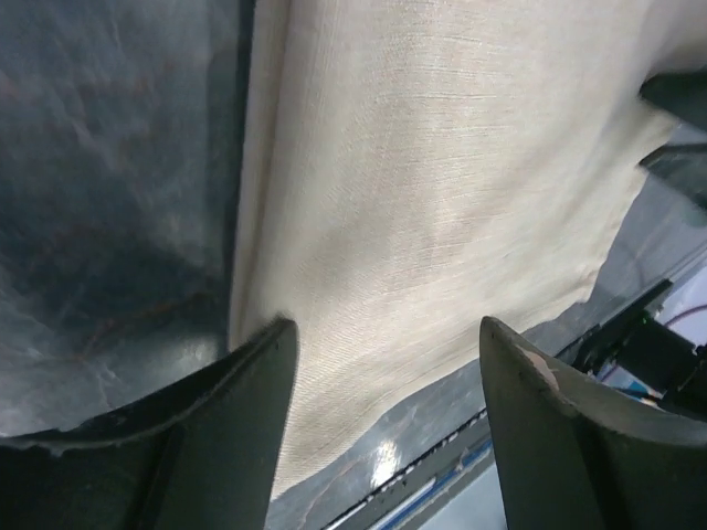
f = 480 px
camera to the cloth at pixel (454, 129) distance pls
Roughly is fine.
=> 152 millimeters
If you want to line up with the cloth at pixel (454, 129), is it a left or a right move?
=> right
